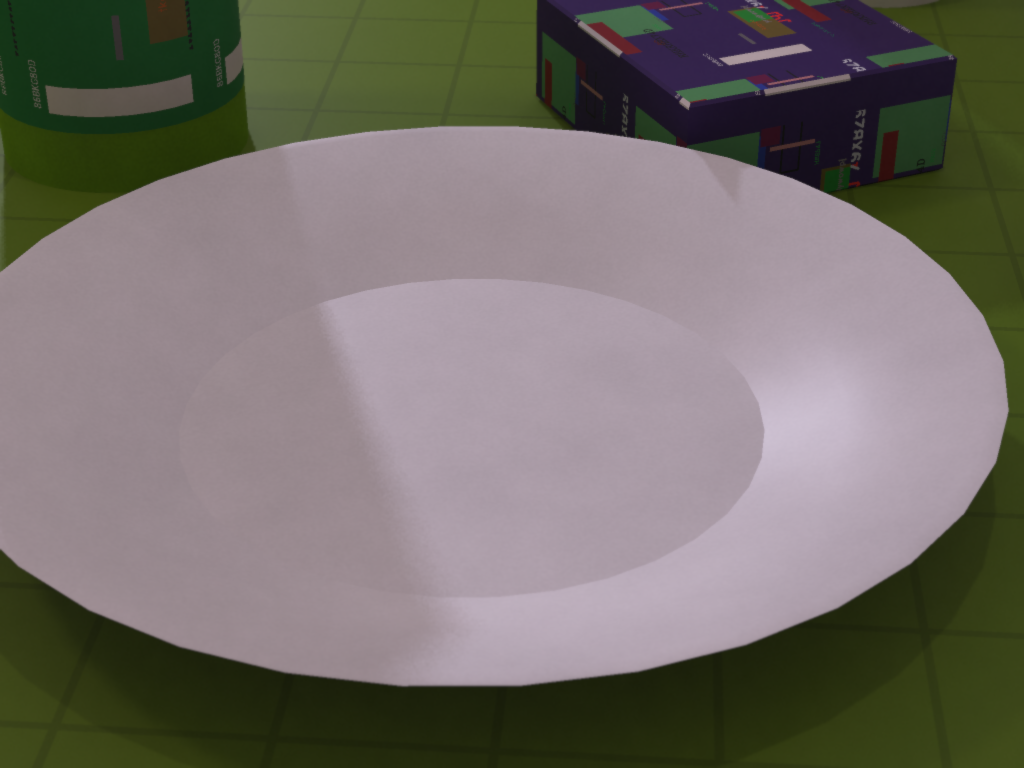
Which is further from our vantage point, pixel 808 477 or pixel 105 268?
pixel 105 268

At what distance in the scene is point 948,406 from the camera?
1.065 feet

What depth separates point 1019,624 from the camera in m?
0.30

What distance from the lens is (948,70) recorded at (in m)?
0.43

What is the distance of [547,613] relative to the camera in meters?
0.29

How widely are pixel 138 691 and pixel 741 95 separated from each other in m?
0.20

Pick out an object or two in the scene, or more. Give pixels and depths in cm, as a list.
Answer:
- plate (482,406): 35.0 cm

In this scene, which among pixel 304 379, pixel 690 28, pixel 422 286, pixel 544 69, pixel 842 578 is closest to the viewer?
pixel 842 578

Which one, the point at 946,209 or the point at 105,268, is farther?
the point at 946,209

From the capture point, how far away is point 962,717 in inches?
11.13

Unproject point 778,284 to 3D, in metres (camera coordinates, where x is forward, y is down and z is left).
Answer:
(0.375, -0.020, -0.054)

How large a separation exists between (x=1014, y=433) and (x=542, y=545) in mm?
98

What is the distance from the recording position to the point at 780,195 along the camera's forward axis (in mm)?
392

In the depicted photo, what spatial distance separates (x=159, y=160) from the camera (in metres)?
0.44

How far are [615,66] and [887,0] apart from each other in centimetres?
13.9

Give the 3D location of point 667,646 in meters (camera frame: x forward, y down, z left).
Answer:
(0.265, 0.037, -0.022)

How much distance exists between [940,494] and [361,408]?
4.35 inches

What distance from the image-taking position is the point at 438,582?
0.30m
